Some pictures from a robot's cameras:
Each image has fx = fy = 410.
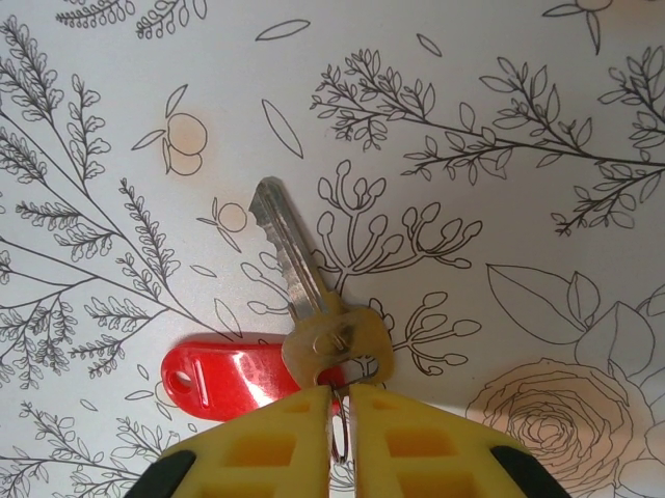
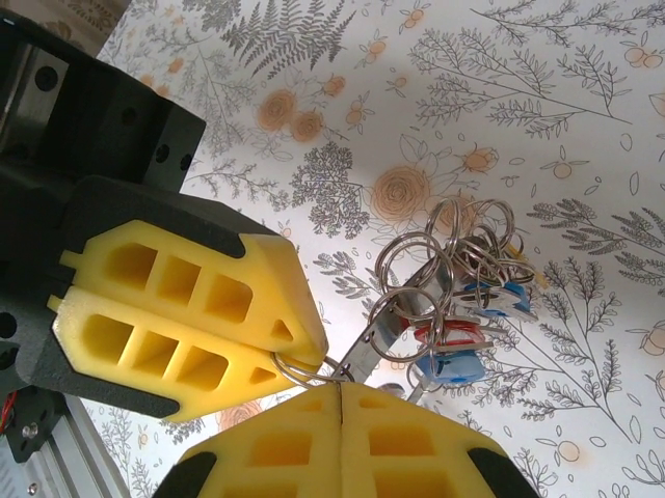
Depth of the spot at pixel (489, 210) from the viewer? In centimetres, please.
The spot at pixel (489, 210) appears at a camera distance of 24.5 cm.
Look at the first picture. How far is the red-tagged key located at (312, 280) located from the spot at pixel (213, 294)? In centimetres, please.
A straight line from the red-tagged key located at (312, 280) to the spot at pixel (213, 294) would be 2.5 cm long.
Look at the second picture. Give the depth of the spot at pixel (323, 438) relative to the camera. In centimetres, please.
Seen from the camera, the spot at pixel (323, 438) lies at a depth of 6.7 cm.
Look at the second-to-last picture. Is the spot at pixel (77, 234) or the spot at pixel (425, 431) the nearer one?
Of the spot at pixel (77, 234) and the spot at pixel (425, 431), the camera is closer to the spot at pixel (425, 431).
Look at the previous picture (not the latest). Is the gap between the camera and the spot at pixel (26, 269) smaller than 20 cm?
yes
